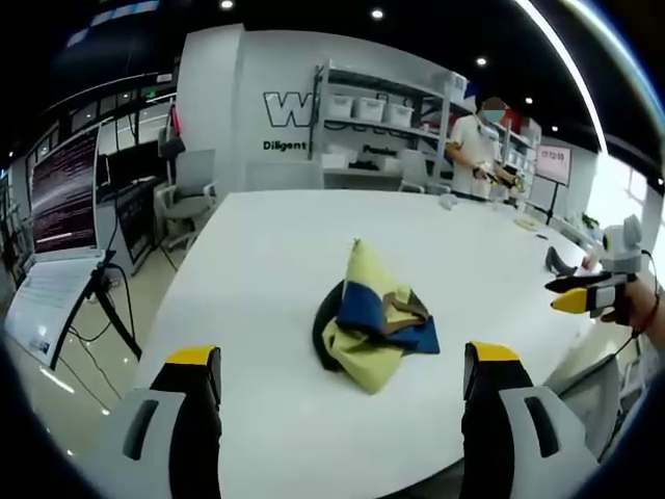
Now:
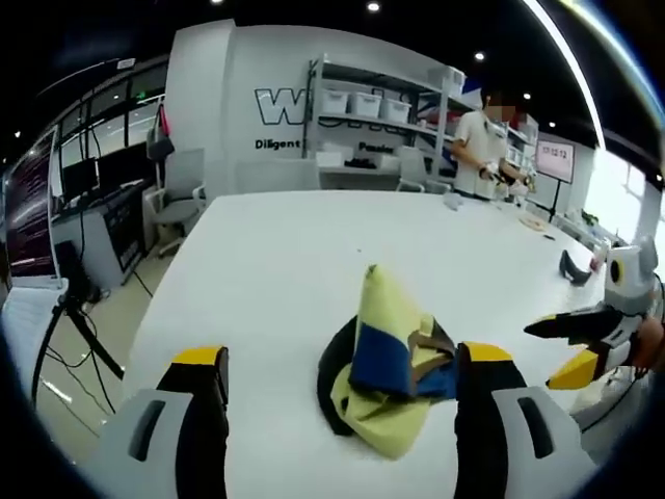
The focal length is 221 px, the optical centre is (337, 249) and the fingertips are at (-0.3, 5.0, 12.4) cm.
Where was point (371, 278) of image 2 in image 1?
[356, 250]
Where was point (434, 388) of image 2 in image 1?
[406, 339]
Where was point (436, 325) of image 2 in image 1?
[413, 295]
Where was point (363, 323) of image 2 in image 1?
[348, 282]
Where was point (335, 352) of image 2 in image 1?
[327, 306]
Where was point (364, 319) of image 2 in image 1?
[349, 278]
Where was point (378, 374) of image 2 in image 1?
[357, 314]
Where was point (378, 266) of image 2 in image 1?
[362, 240]
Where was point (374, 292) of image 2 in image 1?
[357, 259]
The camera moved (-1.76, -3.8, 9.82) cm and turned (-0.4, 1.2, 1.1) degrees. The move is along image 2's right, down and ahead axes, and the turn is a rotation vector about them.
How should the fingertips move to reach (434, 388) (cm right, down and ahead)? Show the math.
Same point in image 1: (406, 339)
Lens distortion: too large to triangulate
Depth ≈ 21.5 cm
Right of the camera ≈ 12.2 cm
Down from the camera ≈ 17.3 cm
From the fingertips = (right, down, depth) - fingertips = (12.2, 17.3, 21.5) - (-0.3, 5.0, 12.4) = (12.5, 12.3, 9.1) cm
Would the fingertips close on that exact spot? no
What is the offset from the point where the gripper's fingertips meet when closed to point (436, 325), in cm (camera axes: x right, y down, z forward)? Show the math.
Same point in image 1: (413, 295)
Lens distortion: too large to triangulate
Depth ≈ 31.5 cm
Right of the camera ≈ 16.1 cm
Down from the camera ≈ 12.3 cm
From the fingertips = (right, down, depth) - fingertips = (16.1, 12.3, 31.5) - (-0.3, 5.0, 12.4) = (16.4, 7.3, 19.1) cm
Would the fingertips close on that exact spot? no
